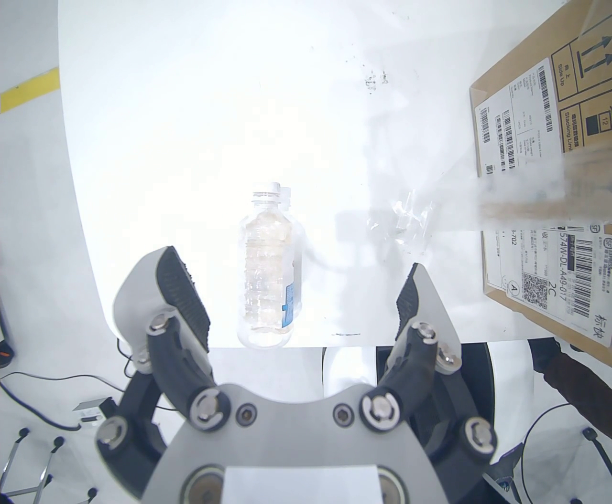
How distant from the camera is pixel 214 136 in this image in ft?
0.90

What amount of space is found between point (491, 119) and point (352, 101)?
14.1cm

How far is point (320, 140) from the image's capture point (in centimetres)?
26.2

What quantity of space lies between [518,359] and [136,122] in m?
0.92

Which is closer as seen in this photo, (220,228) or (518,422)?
(220,228)

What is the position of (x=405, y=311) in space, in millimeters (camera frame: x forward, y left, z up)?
(109, -53, -27)

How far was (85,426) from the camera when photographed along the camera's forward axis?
1.07 m

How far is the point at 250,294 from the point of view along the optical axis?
0.735 feet

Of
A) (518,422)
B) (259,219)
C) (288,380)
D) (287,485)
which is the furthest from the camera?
(288,380)

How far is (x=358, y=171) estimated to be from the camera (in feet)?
0.87

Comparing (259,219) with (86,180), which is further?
(86,180)

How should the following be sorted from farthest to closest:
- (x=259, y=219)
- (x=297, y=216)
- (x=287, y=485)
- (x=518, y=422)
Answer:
(x=518, y=422) > (x=297, y=216) > (x=259, y=219) > (x=287, y=485)

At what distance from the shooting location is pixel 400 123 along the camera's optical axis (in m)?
0.25

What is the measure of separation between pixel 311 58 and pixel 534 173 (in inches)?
9.71

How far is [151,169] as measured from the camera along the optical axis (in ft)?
0.94

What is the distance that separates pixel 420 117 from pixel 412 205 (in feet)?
0.32

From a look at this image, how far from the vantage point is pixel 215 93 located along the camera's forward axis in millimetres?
263

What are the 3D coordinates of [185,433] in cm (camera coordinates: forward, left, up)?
(5.4, 2.8, -4.4)

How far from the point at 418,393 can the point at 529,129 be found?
23.1cm

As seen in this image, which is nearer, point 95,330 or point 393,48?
point 393,48

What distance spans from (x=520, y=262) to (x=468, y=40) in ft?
0.80

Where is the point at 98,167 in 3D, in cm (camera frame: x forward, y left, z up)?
(29.5, 26.9, 11.9)

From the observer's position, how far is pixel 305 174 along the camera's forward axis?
271 mm
